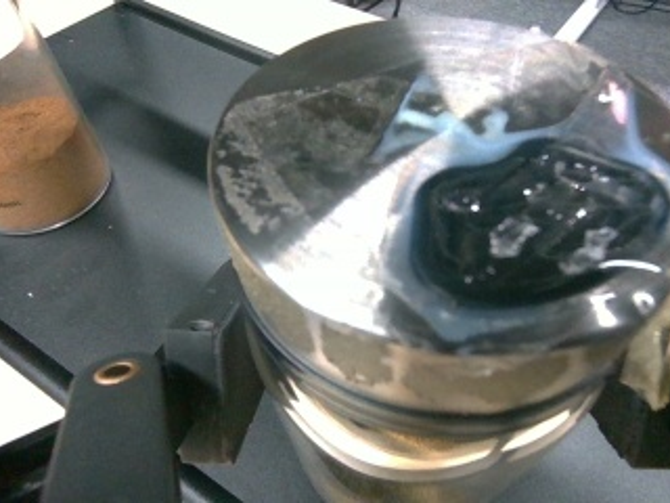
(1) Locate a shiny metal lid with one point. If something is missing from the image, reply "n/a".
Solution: (453, 189)
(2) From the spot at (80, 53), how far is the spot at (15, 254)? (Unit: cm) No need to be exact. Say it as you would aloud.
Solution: Sixteen centimetres
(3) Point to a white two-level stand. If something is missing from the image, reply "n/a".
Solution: n/a
